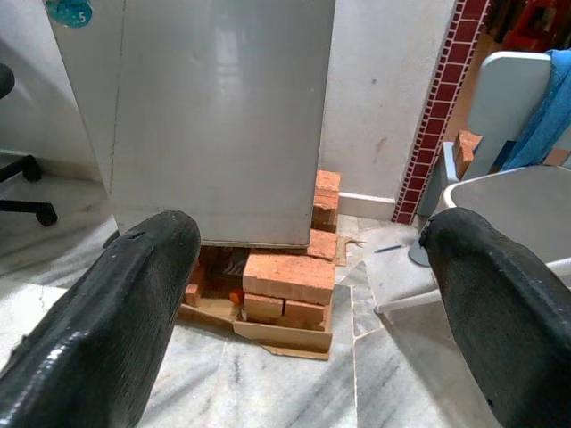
The spot at pixel column 451, row 308 appears at a camera distance of 9.0 cm.
Judging by eye, the spot at pixel column 151, row 274 is 7.3 cm from the camera.
The distance from the camera to the spot at pixel column 256, row 319 comes out to 90.3 cm.
